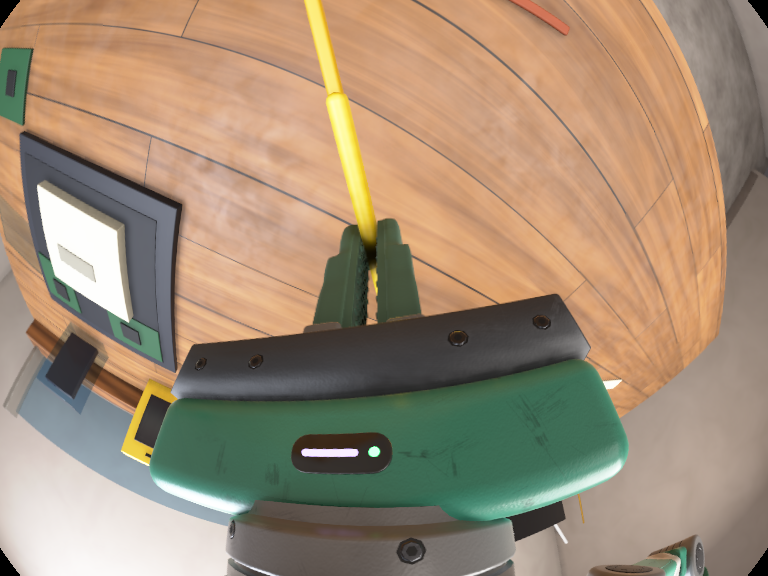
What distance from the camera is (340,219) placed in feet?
0.997

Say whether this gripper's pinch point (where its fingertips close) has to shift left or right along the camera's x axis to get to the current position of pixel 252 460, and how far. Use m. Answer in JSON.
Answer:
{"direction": "left", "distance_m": 0.020}

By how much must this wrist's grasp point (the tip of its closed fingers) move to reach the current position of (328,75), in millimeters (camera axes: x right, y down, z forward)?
(-16, -55, -64)

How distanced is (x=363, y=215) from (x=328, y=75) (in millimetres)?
64

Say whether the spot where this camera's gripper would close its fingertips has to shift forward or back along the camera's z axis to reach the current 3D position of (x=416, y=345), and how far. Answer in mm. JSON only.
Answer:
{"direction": "back", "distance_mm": 89}

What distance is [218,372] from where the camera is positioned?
6.4cm

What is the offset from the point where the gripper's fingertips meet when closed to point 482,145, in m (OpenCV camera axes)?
(0.107, -0.119, 0.100)

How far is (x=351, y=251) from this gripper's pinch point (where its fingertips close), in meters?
0.030

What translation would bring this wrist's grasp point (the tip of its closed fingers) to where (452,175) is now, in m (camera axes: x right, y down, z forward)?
(0.078, -0.091, 0.123)

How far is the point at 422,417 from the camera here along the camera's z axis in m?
0.047

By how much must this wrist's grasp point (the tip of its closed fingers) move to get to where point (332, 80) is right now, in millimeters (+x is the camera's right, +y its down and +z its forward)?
(-14, -54, -63)

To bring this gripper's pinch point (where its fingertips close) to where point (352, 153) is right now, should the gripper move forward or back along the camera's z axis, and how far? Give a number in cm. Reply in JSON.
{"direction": "back", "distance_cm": 4.6}

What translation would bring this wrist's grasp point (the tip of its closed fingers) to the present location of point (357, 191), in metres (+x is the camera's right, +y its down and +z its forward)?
(-0.006, -0.014, -0.035)

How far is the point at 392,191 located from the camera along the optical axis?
28.4 centimetres

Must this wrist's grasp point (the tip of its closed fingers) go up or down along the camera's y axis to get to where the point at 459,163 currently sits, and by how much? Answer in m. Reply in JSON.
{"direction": "up", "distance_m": 0.102}

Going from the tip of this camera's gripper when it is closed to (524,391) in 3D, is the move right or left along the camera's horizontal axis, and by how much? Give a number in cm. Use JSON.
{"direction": "right", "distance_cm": 3.2}

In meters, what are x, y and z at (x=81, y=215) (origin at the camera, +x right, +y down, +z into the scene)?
(-0.430, -0.103, 0.218)

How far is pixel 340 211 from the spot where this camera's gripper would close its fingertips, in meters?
0.163
